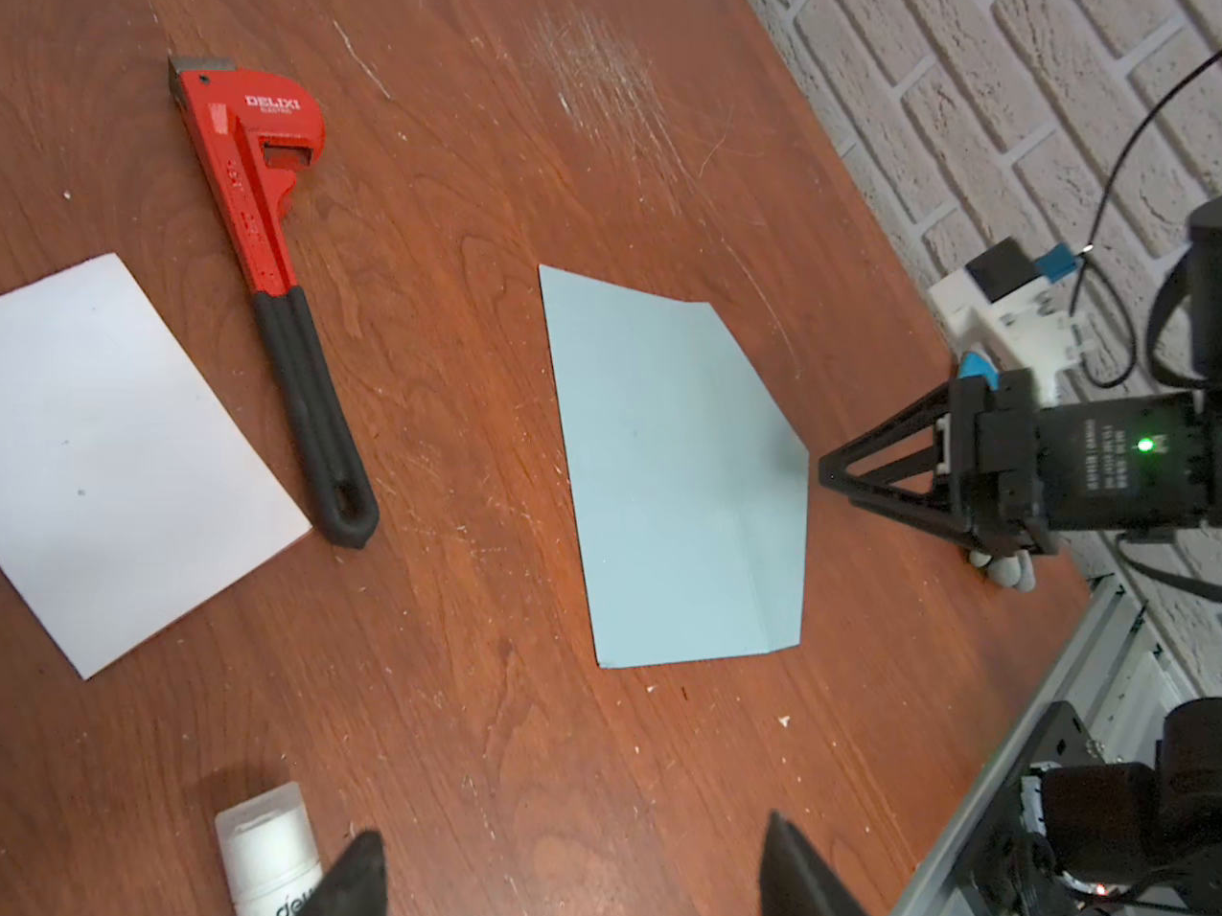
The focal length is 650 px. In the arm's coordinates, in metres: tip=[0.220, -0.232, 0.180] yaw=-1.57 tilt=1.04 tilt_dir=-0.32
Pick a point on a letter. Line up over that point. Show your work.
Letter: pixel (74, 456)
Going straight down, the gripper lands at: (334, 860)
Offset right in the image ~ -0.110 m
Offset up in the image ~ 0.118 m
Image right, in the arm's axes = (cos(yaw), sin(yaw)) = (cos(-1.57), sin(-1.57)) = (0.001, -1.000)
Image up, in the arm's axes = (-sin(yaw), cos(yaw)) = (1.000, 0.001)
Move = offset right * image right + offset up * image up = -0.110 * (0.001, -1.000) + 0.118 * (1.000, 0.001) = (0.118, 0.110) m
New position = tip + move = (0.220, -0.232) + (0.118, 0.110) = (0.338, -0.122) m
Distance to move = sqrt(0.118**2 + 0.110**2) = 0.161 m
Lined up before the move (within 0.02 m)? 0.161 >= 0.02, so no
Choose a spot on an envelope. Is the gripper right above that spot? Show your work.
Envelope: pixel (670, 475)
Going straight down, the gripper lands at: (334, 860)
Offset right in the image ~ 0.157 m
Offset up in the image ~ 0.183 m
Image right, in the arm's axes = (cos(yaw), sin(yaw)) = (cos(-1.57), sin(-1.57)) = (0.001, -1.000)
Image up, in the arm's axes = (-sin(yaw), cos(yaw)) = (1.000, 0.001)
Move = offset right * image right + offset up * image up = 0.157 * (0.001, -1.000) + 0.183 * (1.000, 0.001) = (0.183, -0.157) m
New position = tip + move = (0.220, -0.232) + (0.183, -0.157) = (0.403, -0.389) m
Distance to move = sqrt(0.183**2 + (-0.157)**2) = 0.241 m
Lined up (within 0.02 m)? 0.241 >= 0.02, so no
